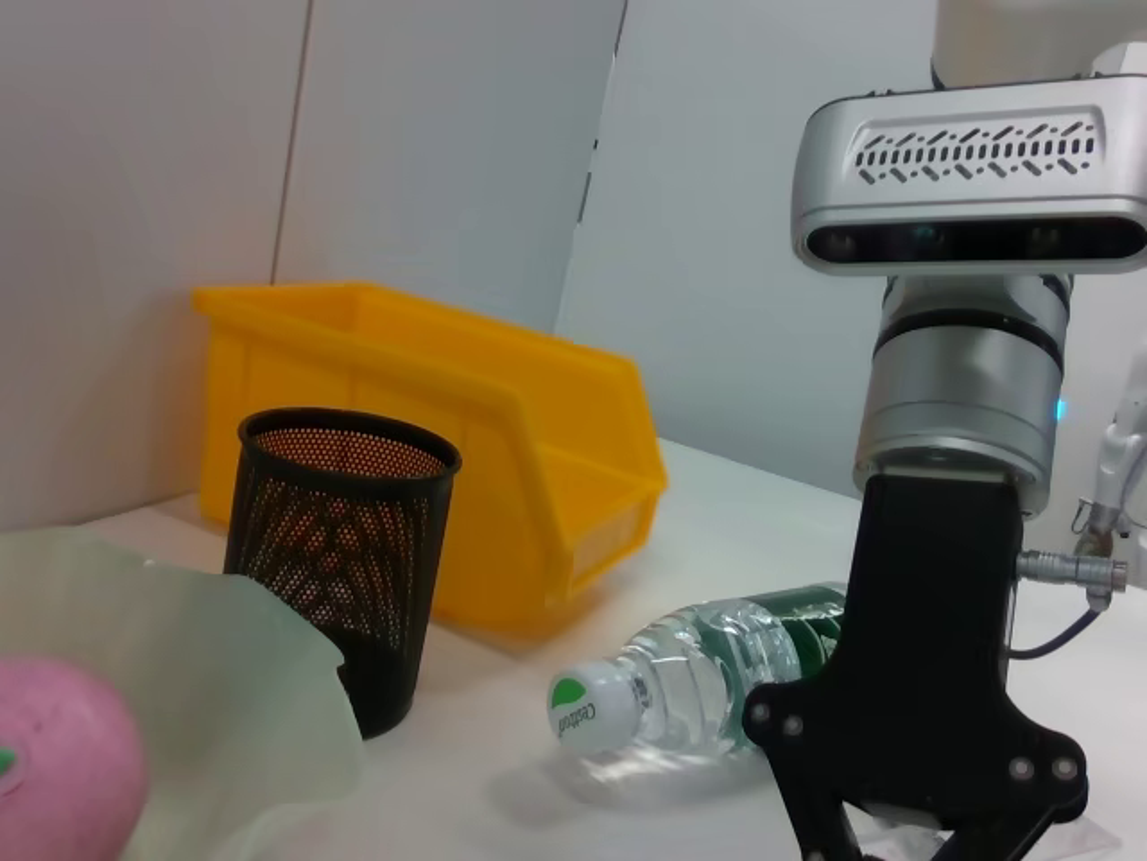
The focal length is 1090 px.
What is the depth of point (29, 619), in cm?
37.8
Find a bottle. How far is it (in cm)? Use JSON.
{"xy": [698, 669], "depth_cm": 41.4}
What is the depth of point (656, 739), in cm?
41.1
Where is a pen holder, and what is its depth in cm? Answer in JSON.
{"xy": [341, 537], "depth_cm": 37.7}
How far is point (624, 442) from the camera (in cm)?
58.9
